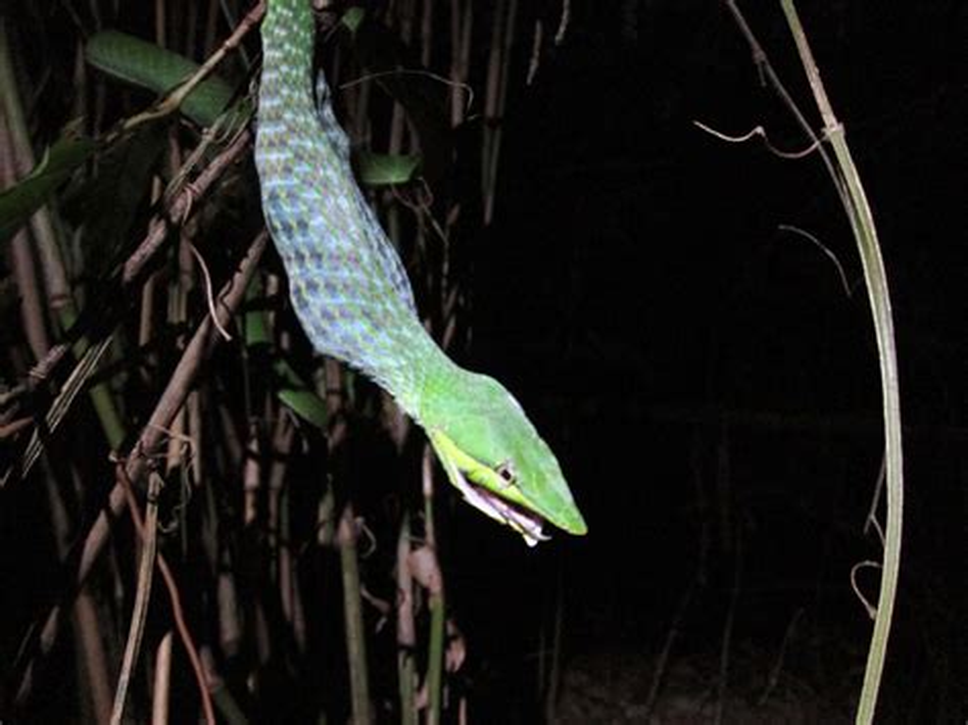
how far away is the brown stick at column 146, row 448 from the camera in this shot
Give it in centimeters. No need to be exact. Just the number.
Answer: 42
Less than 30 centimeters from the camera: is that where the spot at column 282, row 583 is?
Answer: no
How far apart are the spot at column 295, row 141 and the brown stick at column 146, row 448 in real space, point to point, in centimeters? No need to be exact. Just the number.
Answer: 10
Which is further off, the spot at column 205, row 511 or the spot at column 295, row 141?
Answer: spot at column 205, row 511
